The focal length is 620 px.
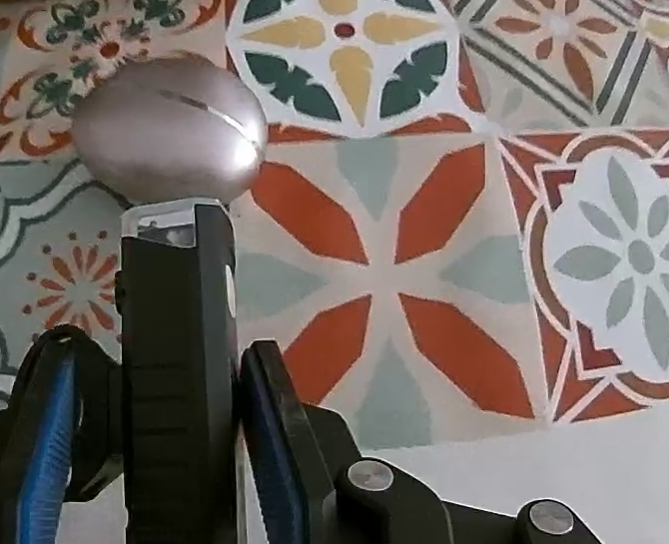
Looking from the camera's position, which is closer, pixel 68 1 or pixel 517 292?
pixel 517 292

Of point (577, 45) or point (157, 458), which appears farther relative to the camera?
point (577, 45)

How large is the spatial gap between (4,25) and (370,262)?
18.5 cm

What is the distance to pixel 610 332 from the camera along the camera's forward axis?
18.1 cm

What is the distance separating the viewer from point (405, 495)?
7.9cm

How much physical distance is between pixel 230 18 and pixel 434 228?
4.48 inches

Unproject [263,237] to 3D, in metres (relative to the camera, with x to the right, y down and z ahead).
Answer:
(-0.022, -0.011, 0.188)

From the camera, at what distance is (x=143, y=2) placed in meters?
0.23

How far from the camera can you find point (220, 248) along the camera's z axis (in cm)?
11.4

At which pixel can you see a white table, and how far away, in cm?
(600, 474), 16.5 cm

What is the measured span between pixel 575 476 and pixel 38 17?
26.3 centimetres

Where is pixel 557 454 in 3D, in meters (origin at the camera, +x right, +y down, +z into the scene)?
(0.067, 0.053, 0.167)

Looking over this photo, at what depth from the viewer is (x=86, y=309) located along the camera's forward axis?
6.92 inches

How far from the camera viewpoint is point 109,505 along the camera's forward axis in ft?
0.51

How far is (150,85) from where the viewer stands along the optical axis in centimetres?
17.5

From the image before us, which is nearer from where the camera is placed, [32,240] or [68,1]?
[32,240]

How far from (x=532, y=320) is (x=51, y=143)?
0.17 m

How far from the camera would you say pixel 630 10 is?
0.23 meters
